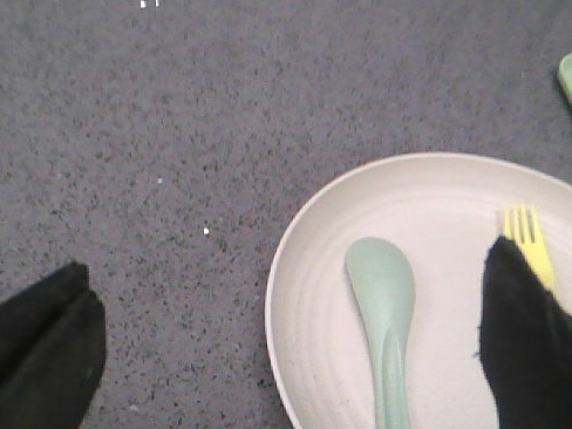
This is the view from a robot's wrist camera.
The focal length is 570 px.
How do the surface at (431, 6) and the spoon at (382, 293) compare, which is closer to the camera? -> The spoon at (382, 293), it seems.
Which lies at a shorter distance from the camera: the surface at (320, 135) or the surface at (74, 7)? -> The surface at (320, 135) sits closer.
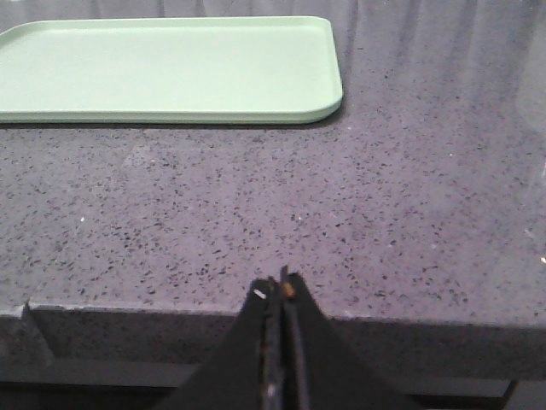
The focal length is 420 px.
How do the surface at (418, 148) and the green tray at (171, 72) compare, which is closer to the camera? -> The surface at (418, 148), it seems.
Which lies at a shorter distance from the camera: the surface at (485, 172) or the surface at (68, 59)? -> The surface at (485, 172) sits closer.
